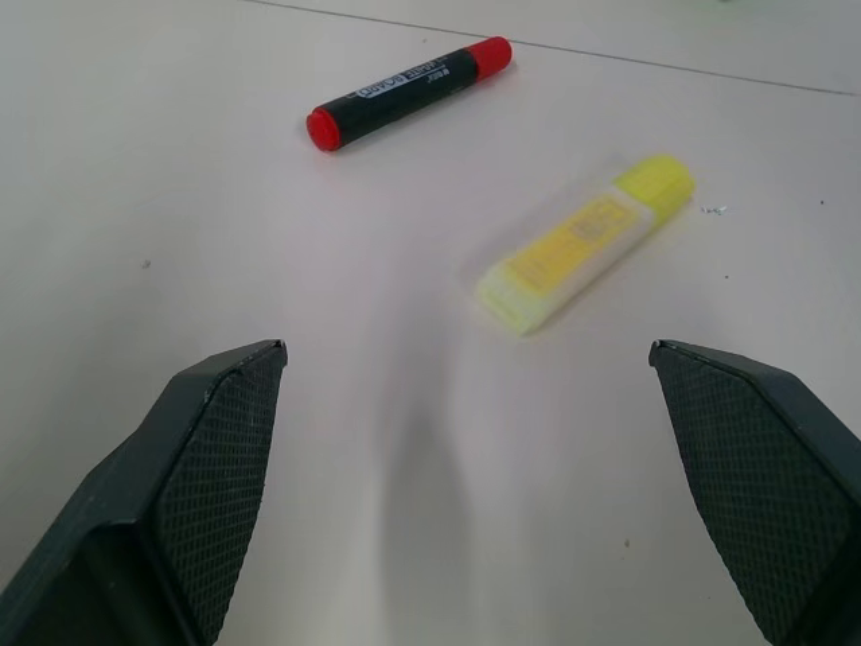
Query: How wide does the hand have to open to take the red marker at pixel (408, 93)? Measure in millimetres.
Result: Approximately 17 millimetres
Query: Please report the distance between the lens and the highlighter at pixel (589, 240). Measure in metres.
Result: Approximately 0.189 metres
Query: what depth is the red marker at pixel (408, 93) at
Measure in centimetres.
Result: Approximately 23.2 centimetres
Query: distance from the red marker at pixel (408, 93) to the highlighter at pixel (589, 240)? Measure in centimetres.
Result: Approximately 10.6 centimetres
